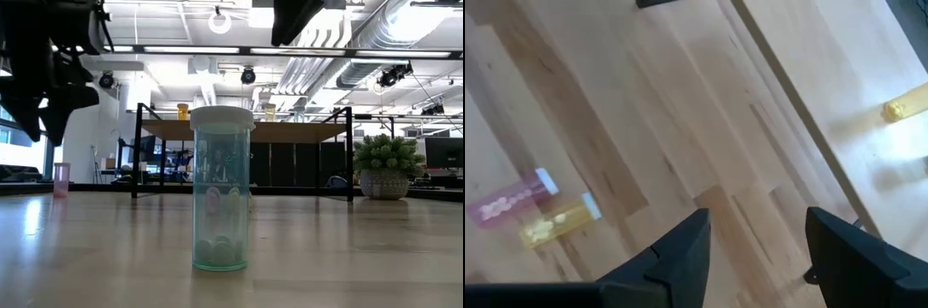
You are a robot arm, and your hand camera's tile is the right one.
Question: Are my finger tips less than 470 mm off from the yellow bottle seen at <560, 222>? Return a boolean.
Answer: true

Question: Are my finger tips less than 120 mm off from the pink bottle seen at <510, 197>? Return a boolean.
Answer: false

